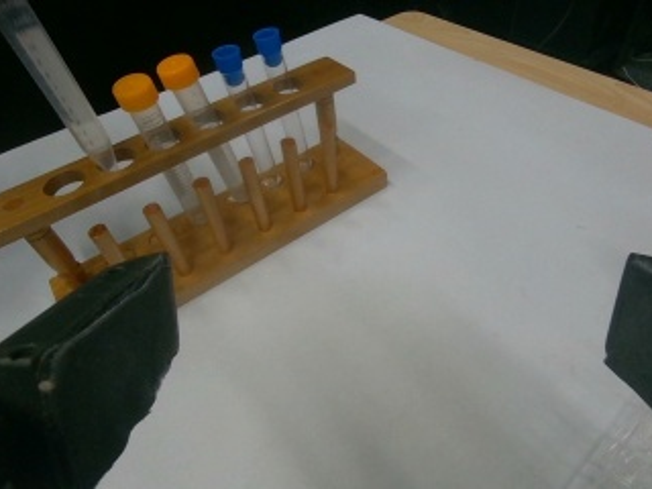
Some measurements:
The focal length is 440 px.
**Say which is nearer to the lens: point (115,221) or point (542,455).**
point (542,455)

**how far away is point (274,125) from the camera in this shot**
approximately 16.8 inches

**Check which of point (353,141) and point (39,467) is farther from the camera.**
point (353,141)

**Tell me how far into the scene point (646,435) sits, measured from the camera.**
approximately 8.0 inches

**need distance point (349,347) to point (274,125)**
approximately 9.8 inches

